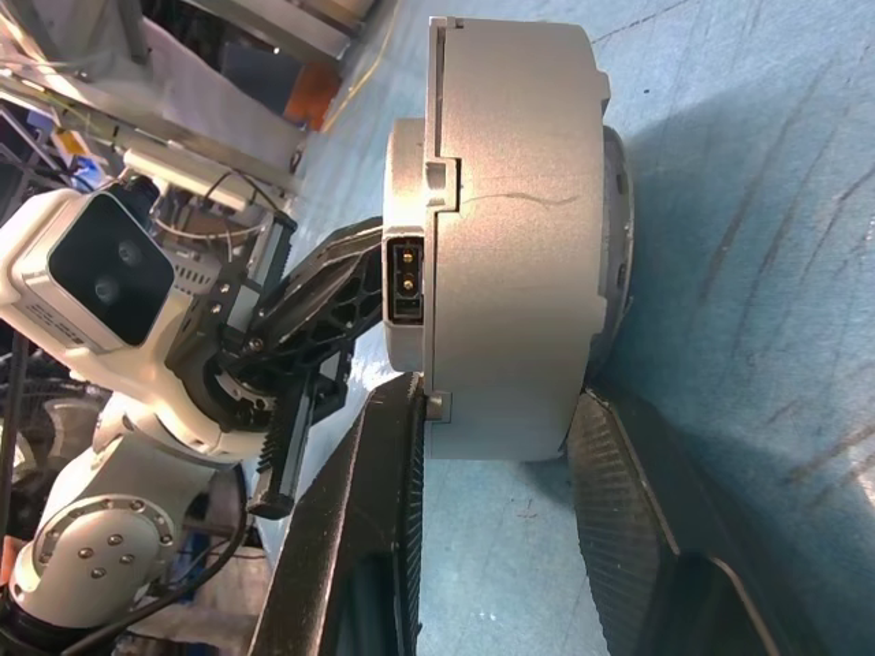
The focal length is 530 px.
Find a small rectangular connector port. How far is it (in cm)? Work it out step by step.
Location: (405, 249)
Opposite edges: (405, 237), (405, 324)
Apparent span = 324 - 237 = 87 px
Real span ~ 1.4 cm
Distance = focal length * real span / apparent span = 530 * 1.4 / 87 = 8.5 cm
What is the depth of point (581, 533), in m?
0.087
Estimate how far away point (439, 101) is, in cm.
8.3
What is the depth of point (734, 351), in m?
0.091
